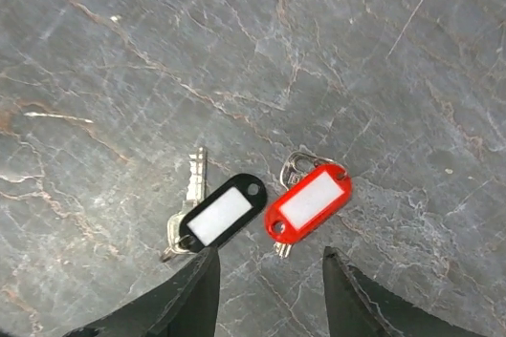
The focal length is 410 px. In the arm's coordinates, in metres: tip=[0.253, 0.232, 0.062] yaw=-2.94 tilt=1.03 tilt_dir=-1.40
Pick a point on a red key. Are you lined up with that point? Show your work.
Red key: pixel (318, 196)
Going straight down, the gripper lands at: (266, 259)
Error right in the picture ≈ 0.025 m
Error up in the picture ≈ 0.031 m
Picture right, in the arm's axes = (cos(yaw), sin(yaw)) = (cos(-2.94), sin(-2.94)) = (-0.980, -0.200)
Picture up, in the arm's axes = (-sin(yaw), cos(yaw)) = (0.200, -0.980)
Move = error right × picture right + error up × picture up = 0.025 × (-0.980, -0.200) + 0.031 × (0.200, -0.980) = (-0.018, -0.035) m
Target = tip + move = (0.253, 0.232) + (-0.018, -0.035) = (0.235, 0.197) m
Length of the move = √((-0.018)² + (-0.035)²) = 0.039 m
Lined up (within 0.02 m)? 0.039 ≥ 0.02, so no
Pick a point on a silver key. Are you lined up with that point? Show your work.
Silver key: pixel (197, 188)
Going straight down, the gripper lands at: (266, 259)
Error right in the picture ≈ -0.034 m
Error up in the picture ≈ 0.034 m
Picture right, in the arm's axes = (cos(yaw), sin(yaw)) = (cos(-2.94), sin(-2.94)) = (-0.980, -0.200)
Picture up, in the arm's axes = (-sin(yaw), cos(yaw)) = (0.200, -0.980)
Move = error right × picture right + error up × picture up = -0.034 × (-0.980, -0.200) + 0.034 × (0.200, -0.980) = (0.040, -0.027) m
Target = tip + move = (0.253, 0.232) + (0.040, -0.027) = (0.293, 0.205) m
Length of the move = √(0.040² + (-0.027)²) = 0.048 m
Lined up (within 0.02 m)? 0.048 ≥ 0.02, so no
